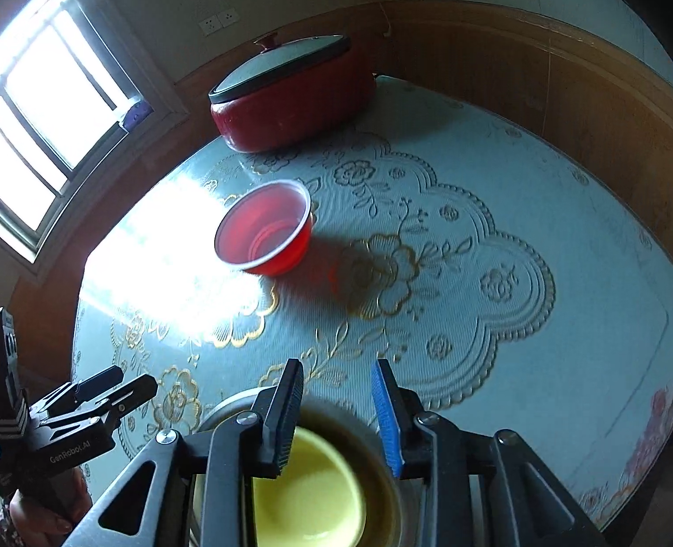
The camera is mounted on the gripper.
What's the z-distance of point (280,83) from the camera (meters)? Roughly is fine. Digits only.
0.33
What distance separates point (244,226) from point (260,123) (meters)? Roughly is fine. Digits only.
0.21
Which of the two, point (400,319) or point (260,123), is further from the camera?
point (260,123)
